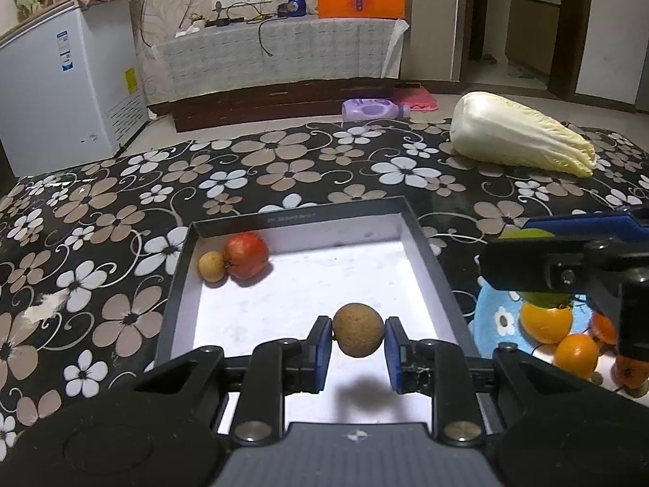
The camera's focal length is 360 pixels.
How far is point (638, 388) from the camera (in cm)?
17.4
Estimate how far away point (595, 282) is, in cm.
7.9
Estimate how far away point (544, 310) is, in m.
0.204
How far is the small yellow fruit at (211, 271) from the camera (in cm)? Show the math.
True size ≈ 2.4 cm
Endpoints: (209, 251), (213, 283)
Size in pixels = √((213 − 209)² + (283 − 251)²) = 32 px
Distance = focal length × true size / size in pixels = 360 × 2.4 / 32 = 27.0 cm
